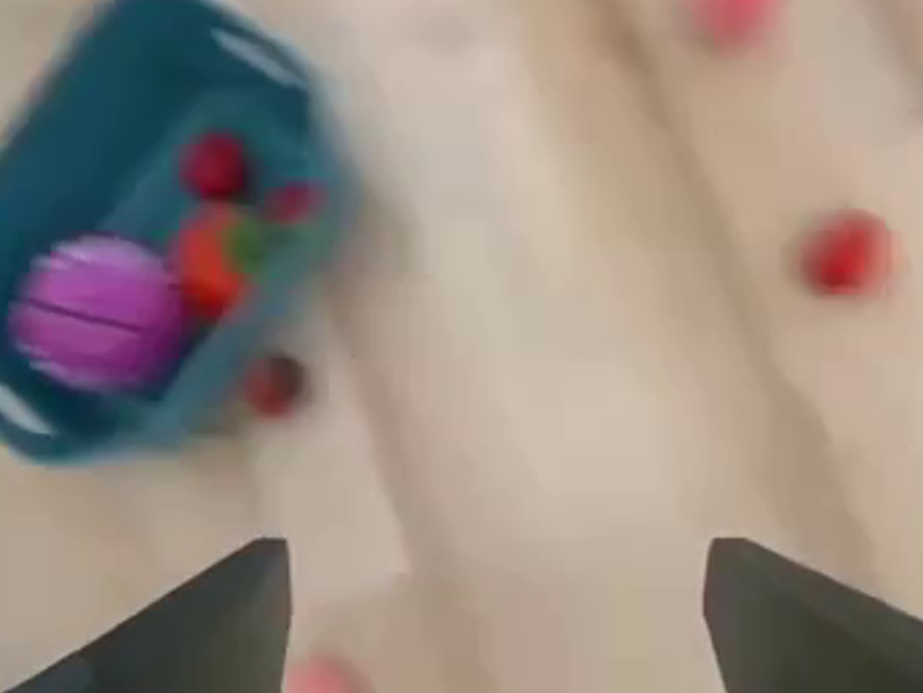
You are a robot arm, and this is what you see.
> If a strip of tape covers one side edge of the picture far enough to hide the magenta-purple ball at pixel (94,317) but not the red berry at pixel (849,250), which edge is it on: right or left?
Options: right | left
left
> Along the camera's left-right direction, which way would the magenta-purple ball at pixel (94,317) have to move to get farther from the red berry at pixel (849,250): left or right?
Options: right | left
left
